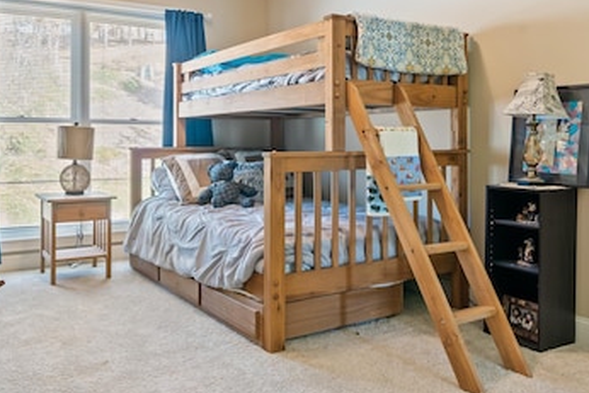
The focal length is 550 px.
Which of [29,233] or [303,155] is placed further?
[29,233]

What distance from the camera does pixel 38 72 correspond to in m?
4.20

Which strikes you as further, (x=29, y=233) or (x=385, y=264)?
(x=29, y=233)

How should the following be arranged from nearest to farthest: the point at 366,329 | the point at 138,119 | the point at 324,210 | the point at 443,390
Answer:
the point at 443,390, the point at 366,329, the point at 324,210, the point at 138,119

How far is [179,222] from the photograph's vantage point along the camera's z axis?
3537 millimetres

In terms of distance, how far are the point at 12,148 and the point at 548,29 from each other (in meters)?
3.84

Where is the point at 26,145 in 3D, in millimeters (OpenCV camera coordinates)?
(-2196, -413, 4206)

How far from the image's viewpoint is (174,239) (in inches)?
139

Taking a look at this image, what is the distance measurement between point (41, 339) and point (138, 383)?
78 centimetres

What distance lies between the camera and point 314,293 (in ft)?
9.57

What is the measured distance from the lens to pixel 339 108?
9.49 ft

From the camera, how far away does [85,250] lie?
13.5 ft

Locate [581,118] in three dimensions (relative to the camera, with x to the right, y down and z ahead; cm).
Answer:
(146, -42, 300)

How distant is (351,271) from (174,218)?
126 cm

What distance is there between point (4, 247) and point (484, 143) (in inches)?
140

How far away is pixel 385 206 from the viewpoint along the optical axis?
2.92m

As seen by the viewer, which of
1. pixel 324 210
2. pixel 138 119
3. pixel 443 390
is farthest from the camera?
pixel 138 119

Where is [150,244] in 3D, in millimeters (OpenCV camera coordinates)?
(-1034, 336, 3845)

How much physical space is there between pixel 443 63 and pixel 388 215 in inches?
41.0

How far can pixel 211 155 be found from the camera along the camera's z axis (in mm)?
4313

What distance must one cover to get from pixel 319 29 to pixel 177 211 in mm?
1581

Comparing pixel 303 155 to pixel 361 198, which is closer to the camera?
pixel 303 155

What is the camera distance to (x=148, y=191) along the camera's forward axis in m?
4.82
